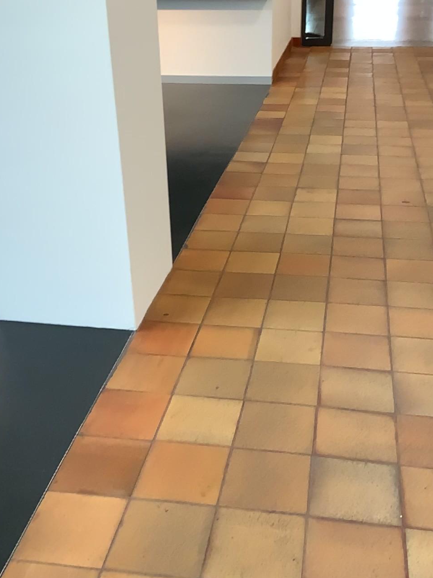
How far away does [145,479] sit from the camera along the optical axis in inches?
83.9

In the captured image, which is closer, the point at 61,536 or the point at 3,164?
the point at 61,536

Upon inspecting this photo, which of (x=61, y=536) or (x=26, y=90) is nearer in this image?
(x=61, y=536)

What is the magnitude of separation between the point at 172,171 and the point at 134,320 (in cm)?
190

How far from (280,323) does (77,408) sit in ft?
2.97

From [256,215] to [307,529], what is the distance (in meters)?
2.31

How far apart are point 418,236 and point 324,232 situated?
487 millimetres

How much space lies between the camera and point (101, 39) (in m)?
2.39

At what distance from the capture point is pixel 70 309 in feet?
9.49

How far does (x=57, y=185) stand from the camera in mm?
2649

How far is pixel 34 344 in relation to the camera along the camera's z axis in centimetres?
285

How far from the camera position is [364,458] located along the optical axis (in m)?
2.18

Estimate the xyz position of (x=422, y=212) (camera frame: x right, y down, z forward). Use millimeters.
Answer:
(1153, -430, 3991)

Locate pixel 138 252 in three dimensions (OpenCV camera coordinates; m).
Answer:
(-0.32, -0.15, 2.96)

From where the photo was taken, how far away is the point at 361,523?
194cm

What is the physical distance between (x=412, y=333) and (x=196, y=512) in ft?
4.07

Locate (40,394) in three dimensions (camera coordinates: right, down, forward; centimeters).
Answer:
(-61, 37, 253)

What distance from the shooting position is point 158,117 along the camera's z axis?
3.03 meters

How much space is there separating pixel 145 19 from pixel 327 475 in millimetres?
1833

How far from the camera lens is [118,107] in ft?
8.78
